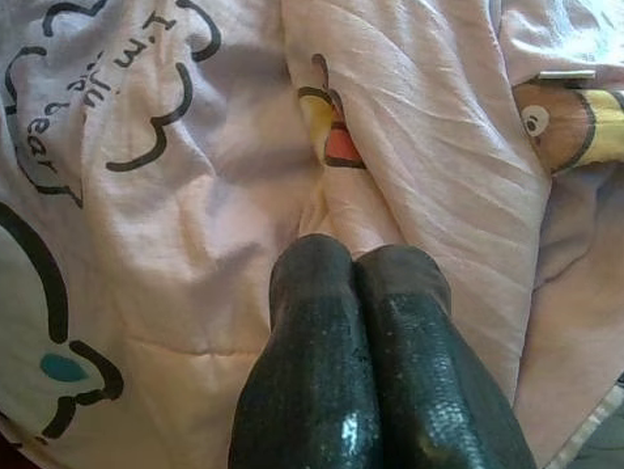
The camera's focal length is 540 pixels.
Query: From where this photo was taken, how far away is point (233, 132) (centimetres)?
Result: 25.1 centimetres
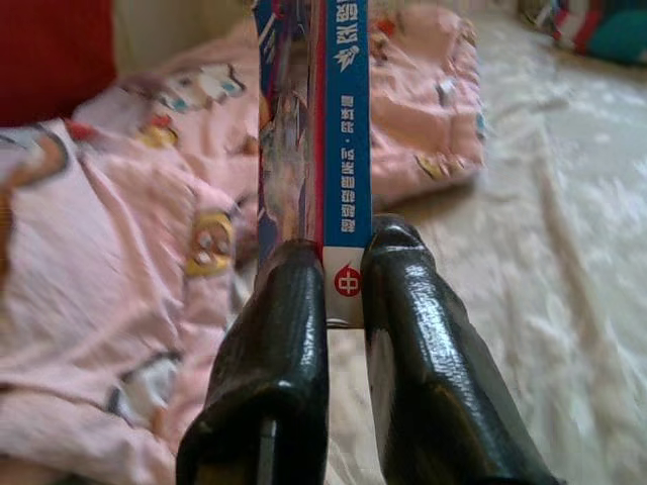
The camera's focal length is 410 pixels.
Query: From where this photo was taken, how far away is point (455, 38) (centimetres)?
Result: 82.3 centimetres
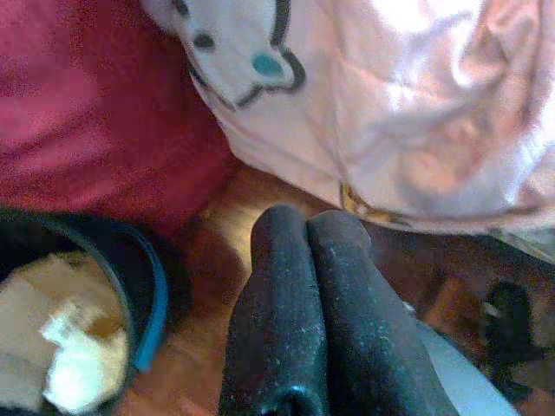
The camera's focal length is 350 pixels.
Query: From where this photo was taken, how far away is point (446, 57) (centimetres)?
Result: 19.3 centimetres
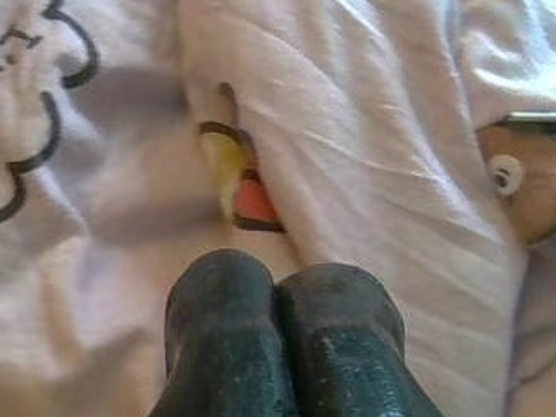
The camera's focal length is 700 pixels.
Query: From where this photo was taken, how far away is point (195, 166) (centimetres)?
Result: 25.7 centimetres
